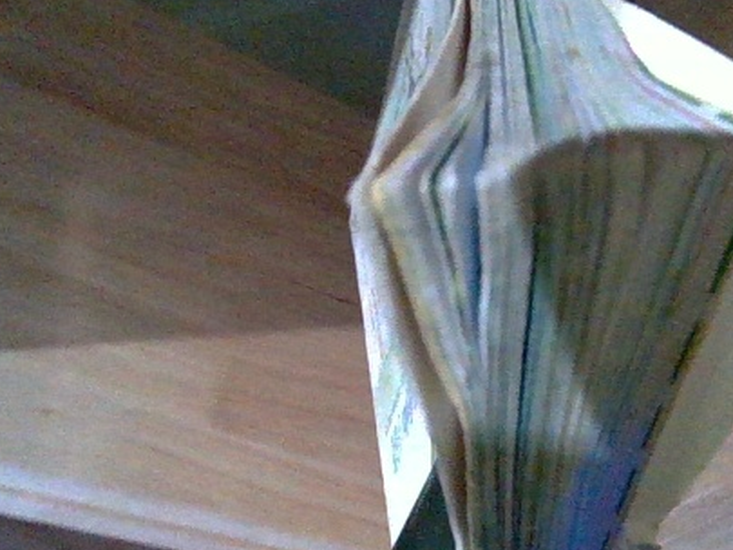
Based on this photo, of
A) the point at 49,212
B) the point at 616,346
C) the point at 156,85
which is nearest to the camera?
the point at 616,346

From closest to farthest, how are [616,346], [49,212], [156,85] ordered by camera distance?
[616,346] < [49,212] < [156,85]

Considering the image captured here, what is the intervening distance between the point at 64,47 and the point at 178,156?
8.8 cm

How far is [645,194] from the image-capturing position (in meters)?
0.06

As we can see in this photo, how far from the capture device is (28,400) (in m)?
0.28

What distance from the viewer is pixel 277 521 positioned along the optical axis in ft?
0.96

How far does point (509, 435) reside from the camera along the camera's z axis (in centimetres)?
6.2

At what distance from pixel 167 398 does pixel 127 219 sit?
9.8 cm

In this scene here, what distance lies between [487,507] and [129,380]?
262mm

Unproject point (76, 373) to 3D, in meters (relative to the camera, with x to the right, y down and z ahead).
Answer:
(-0.114, 0.039, 0.295)

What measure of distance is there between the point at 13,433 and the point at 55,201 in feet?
0.39

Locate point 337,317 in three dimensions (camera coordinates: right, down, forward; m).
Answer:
(-0.014, 0.022, 0.376)

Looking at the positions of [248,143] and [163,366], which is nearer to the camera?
[163,366]

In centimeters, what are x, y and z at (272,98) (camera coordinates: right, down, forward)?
(-5.9, -11.3, 47.6)

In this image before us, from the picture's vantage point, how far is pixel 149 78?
1.416 feet

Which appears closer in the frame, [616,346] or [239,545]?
[616,346]

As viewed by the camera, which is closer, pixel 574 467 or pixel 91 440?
pixel 574 467

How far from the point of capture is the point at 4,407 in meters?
0.27

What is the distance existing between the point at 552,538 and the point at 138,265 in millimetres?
303

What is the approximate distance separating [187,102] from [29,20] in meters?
0.09

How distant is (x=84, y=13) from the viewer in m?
0.44

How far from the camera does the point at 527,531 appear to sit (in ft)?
0.21

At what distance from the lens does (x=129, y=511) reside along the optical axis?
0.28 m
